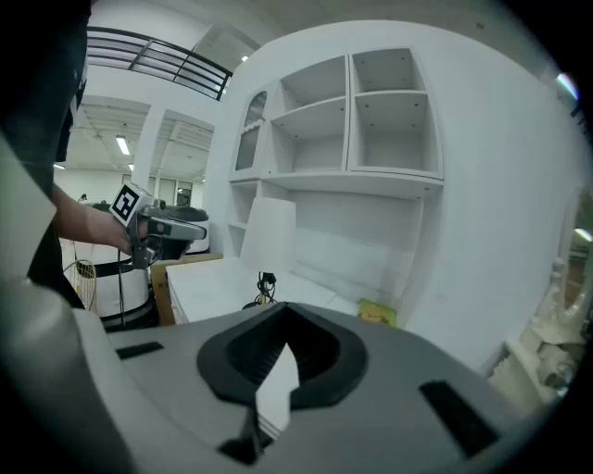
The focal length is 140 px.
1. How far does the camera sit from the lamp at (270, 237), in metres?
Close to 0.325 m.
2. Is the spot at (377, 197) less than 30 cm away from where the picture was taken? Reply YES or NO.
NO
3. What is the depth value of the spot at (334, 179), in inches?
Looks like 19.0 in.
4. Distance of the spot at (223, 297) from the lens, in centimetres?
48.5 cm or so.
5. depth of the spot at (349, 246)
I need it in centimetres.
Approximately 65.8 cm.
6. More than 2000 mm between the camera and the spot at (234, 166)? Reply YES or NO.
NO
